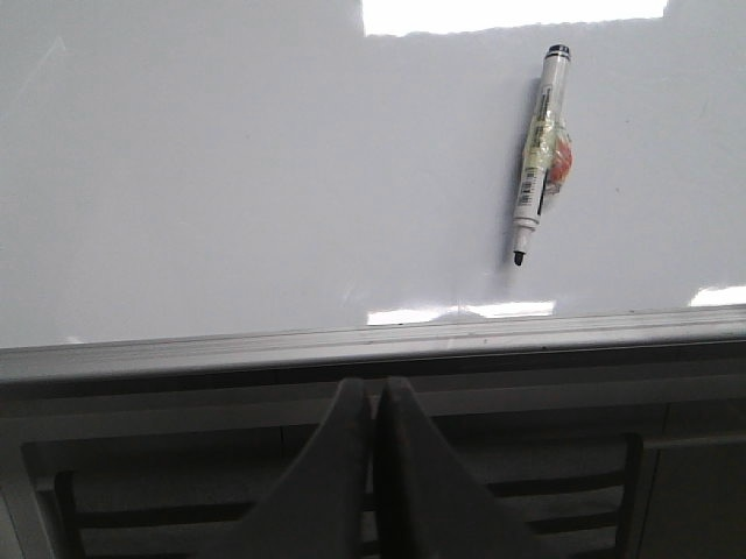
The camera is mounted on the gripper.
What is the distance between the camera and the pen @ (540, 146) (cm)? 33.2 cm.
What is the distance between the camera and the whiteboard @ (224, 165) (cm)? 34.2 cm.
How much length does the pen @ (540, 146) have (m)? 0.133 m.
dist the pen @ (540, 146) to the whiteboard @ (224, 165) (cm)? 18.5 cm.
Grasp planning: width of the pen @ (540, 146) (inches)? 0.7 in.
